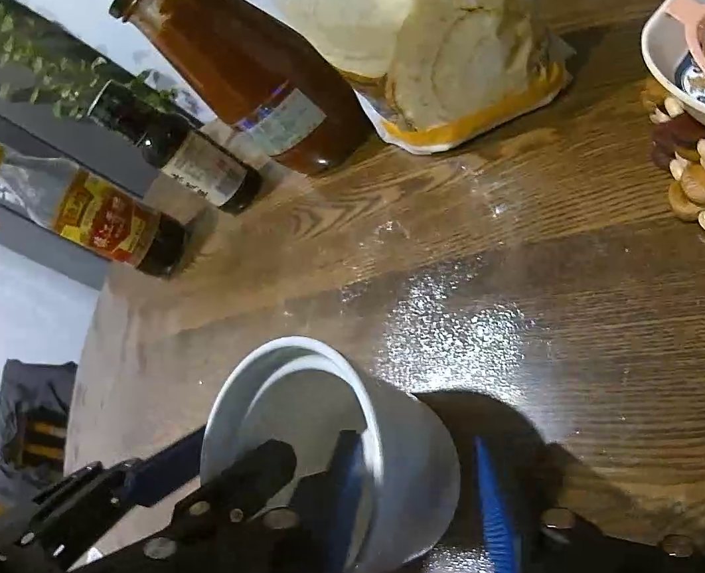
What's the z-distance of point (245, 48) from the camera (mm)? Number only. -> 195
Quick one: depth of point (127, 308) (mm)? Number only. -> 458
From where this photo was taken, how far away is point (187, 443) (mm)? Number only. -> 160
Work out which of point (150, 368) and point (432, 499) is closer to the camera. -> point (432, 499)
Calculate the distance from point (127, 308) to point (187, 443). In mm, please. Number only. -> 367
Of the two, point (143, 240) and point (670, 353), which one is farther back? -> point (143, 240)
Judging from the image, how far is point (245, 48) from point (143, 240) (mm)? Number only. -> 223
